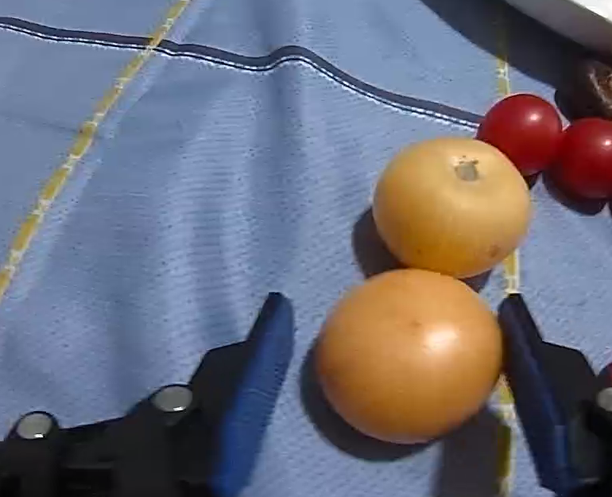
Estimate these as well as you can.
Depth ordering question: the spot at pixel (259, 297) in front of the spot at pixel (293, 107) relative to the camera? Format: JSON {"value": true}
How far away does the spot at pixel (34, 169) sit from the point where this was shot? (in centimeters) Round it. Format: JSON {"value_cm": 15}
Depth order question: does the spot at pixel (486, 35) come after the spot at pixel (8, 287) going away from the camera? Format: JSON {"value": true}
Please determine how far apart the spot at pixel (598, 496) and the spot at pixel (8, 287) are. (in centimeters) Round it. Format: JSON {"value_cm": 16}
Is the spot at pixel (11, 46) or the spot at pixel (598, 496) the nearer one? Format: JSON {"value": "spot at pixel (598, 496)"}
